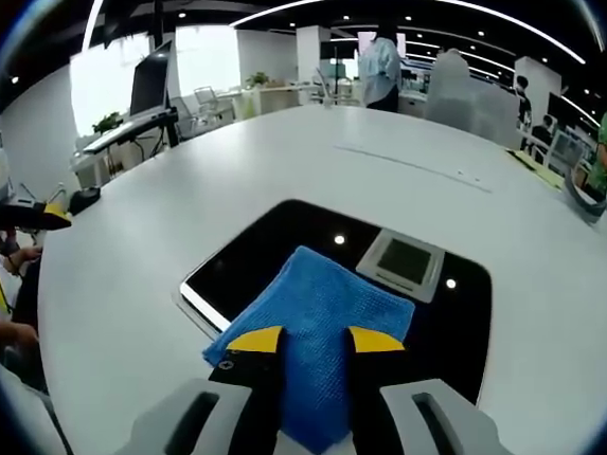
How far from the camera would you say the blue cloth seen at (319, 304) is? Answer in centimetres. Return JSON.
Answer: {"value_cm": 12.6}
Depth reading at point (251, 193)? Answer in centimetres. Return JSON.
Answer: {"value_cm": 29.2}
Which object, point (315, 112) or point (260, 111), has more distance to the camera? Return JSON.
Answer: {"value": "point (260, 111)"}
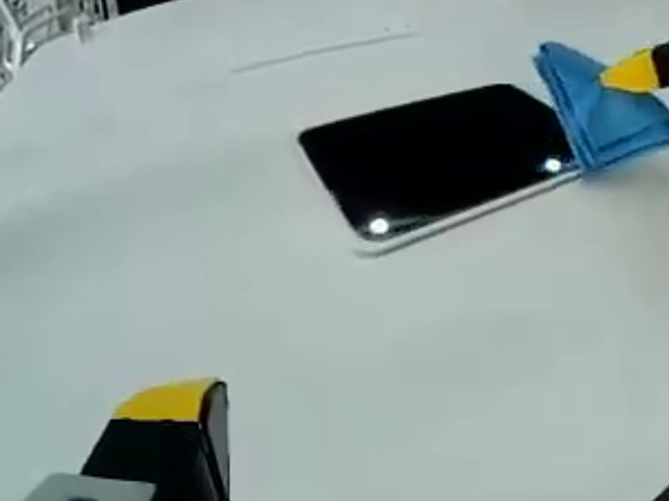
How far from the camera would you say the round white table seen at (182, 283) is? Answer in centimetres. Return JSON.
Answer: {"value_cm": 29.7}
Depth reading at point (455, 47)? Answer in centimetres. Return JSON.
Answer: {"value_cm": 55.1}
Which object, point (160, 27) or point (255, 84), has more distance to the camera? Return JSON.
Answer: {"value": "point (160, 27)"}
